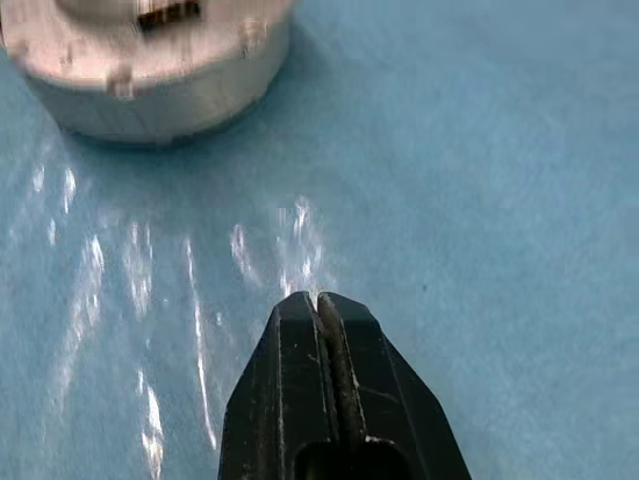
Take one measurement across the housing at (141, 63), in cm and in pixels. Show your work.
Real span ≈ 8.0 cm
Edges: (15, 63), (281, 63)
Span in the image = 281 − 15 = 266 px
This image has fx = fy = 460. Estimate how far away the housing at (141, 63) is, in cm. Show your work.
Depth = focal length × real span ÷ span in the image = 460 × 8.0 ÷ 266 = 13.8 cm
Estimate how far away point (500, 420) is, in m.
0.110
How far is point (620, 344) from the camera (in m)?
0.116
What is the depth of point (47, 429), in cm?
11.6
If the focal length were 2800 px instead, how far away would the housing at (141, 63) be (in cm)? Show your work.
Depth = focal length × real span ÷ span in the image = 2800 × 8.0 ÷ 266 = 84.2 cm
